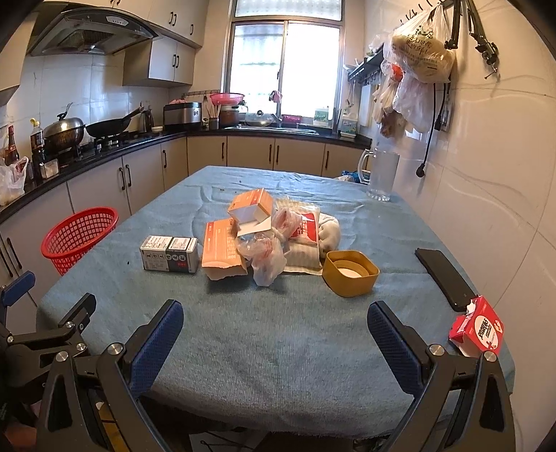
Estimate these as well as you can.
the spot at [397, 176] z-depth: 100 cm.
far object the spot at [372, 196] vs the spot at [317, 215]: The spot at [372, 196].
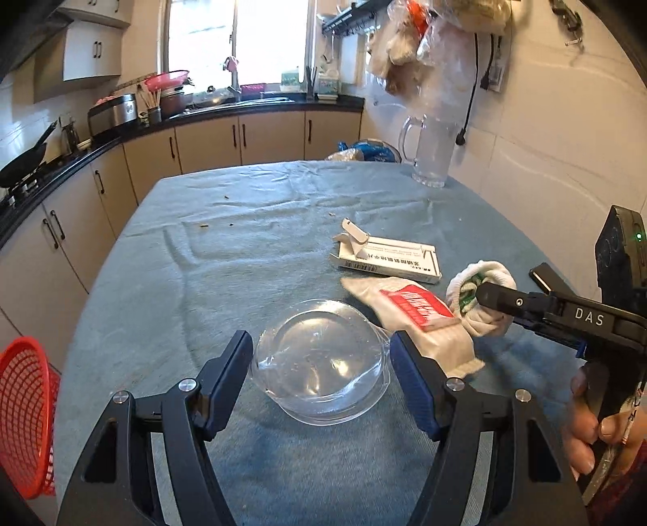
the spot at [321, 315] z-depth: 10 cm.
far object the spot at [295, 321] vs the spot at [201, 414]: The spot at [295, 321].
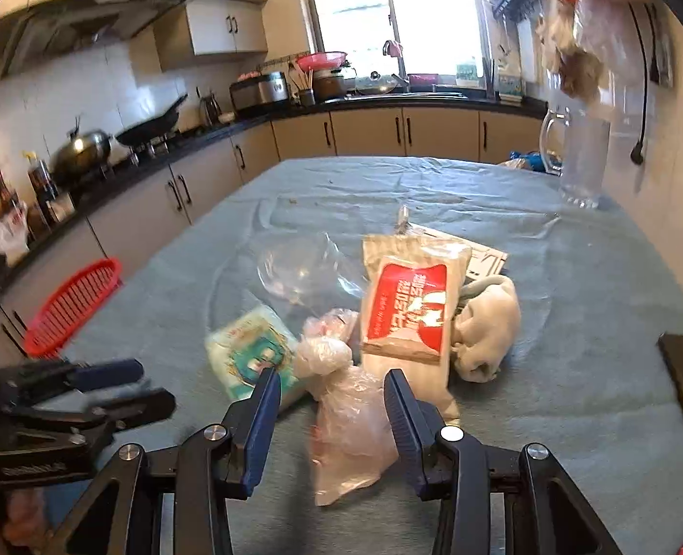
the spot at [307, 112] z-depth: 140 cm.
far object the spot at [145, 114] vs the spot at [260, 466]: The spot at [145, 114].
